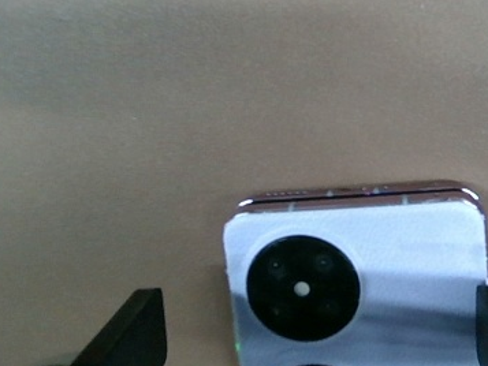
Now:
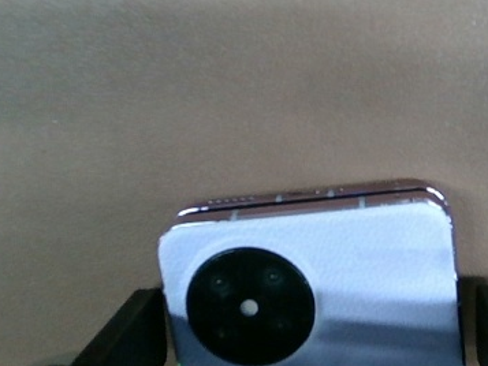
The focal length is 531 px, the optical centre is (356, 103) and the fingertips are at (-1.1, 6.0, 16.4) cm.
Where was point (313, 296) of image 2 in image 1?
[358, 281]
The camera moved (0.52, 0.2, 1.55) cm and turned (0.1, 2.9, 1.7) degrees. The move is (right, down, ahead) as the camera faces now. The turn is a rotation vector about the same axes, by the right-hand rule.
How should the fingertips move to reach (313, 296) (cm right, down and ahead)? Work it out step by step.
Match in image 1: (358, 281)
Lens distortion: small
Corrected for the turn = (358, 281) rotated by (-0.1, -2.9, -1.7) degrees = (336, 282)
Parallax in x = 336 - 313 = 23 px
Pixels from centre = 336 - 356 = -20 px
Depth = (focal length * move right - pixels from centre * move ahead) / parallax = (531 * 0.52 - (-20) * 1.55) / 23 = (276.12 - (-31)) / 23 = 307.12 / 23 = 13.4 cm
Right of the camera = (x - centre x) * depth / focal length = (313 - 356) * 13.4 / 531 = -1.1 cm
Down from the camera = (y - centre y) * depth / focal length = (296 - 103) * 13.4 / 531 = 4.9 cm
From the fingertips = (right, down, depth) - fingertips = (-1.1, 4.9, 13.4) - (-1.1, 6.0, 16.4) = (0.0, -1.1, -3.0) cm
Between the fingers? maybe
